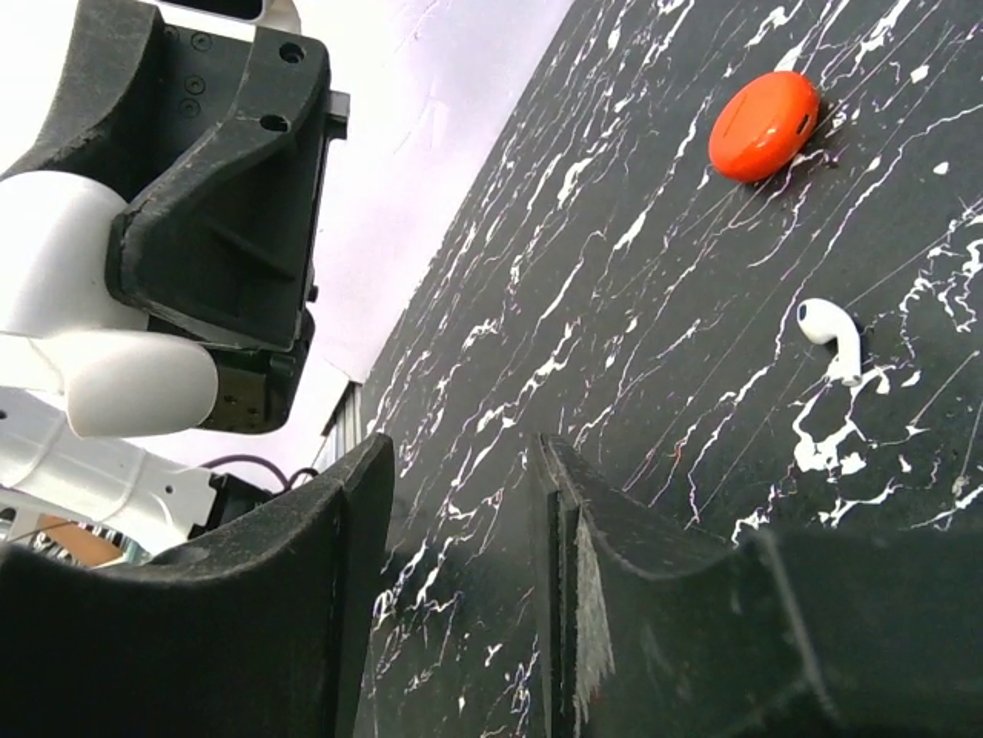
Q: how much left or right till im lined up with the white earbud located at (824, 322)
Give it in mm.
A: Looks like 122 millimetres right.
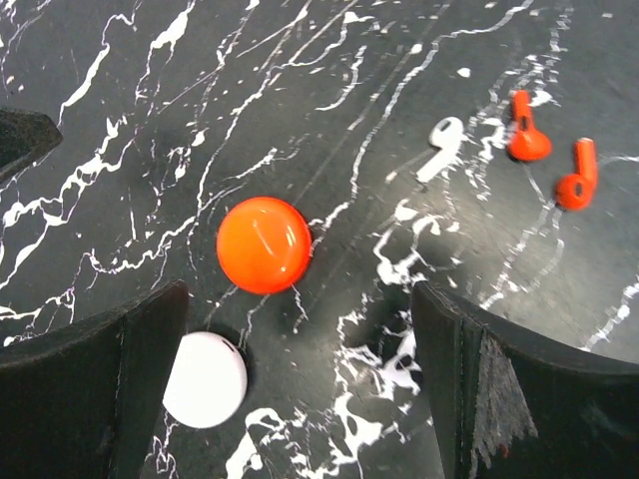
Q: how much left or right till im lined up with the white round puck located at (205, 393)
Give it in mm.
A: Looks like 52 millimetres left.
